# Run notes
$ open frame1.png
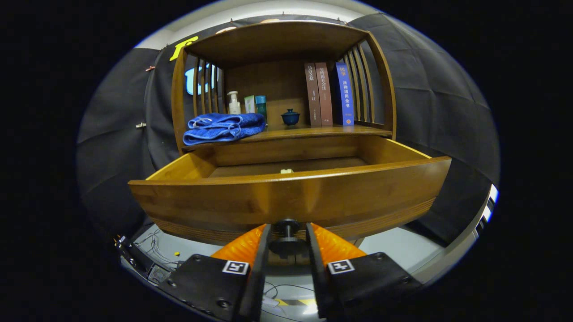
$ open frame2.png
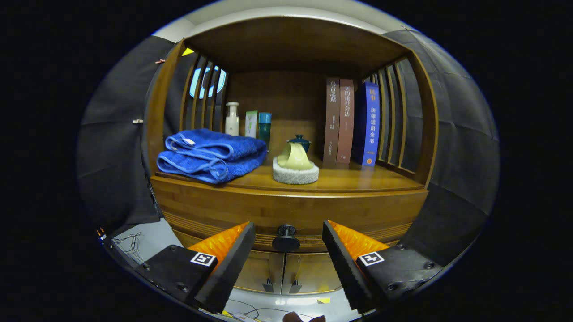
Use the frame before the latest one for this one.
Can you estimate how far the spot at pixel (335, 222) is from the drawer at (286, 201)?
approximately 68 millimeters
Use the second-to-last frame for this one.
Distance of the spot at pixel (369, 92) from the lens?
approximately 337 millimeters
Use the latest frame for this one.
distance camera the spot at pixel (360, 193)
approximately 198 millimeters
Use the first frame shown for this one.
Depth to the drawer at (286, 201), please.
approximately 138 millimeters
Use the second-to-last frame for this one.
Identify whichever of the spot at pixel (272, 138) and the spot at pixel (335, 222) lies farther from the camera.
the spot at pixel (272, 138)
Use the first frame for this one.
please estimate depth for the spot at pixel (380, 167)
approximately 131 millimeters
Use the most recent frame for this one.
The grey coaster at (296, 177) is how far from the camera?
approximately 216 millimeters
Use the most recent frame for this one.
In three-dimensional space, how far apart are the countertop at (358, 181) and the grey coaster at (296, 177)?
approximately 112 millimeters
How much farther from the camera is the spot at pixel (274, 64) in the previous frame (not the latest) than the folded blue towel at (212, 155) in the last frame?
299 millimeters
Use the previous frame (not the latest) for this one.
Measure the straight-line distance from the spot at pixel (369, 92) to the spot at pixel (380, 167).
approximately 360 millimeters
